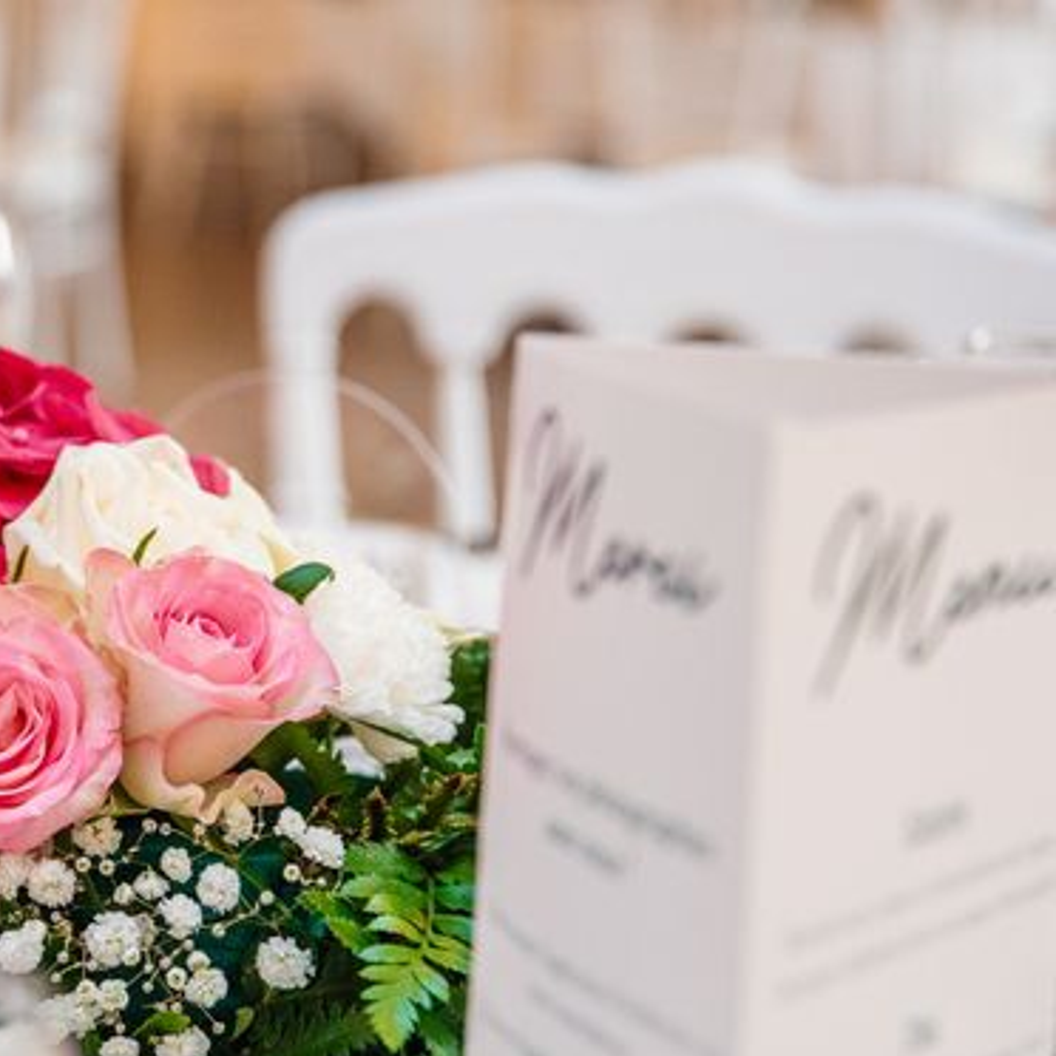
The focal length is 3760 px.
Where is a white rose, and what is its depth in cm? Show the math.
Pixel: (137, 512)
Edge pixels: (4, 532), (271, 515)
Apparent span = √((271 - 4)² + (532 - 515)²) = 268 px
True span ≈ 5.2 cm
Distance = focal length × true span / apparent span = 3760 × 5.2 / 268 = 73.0 cm
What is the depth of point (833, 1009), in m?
0.574
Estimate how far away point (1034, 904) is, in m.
0.606
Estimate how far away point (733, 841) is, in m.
0.557
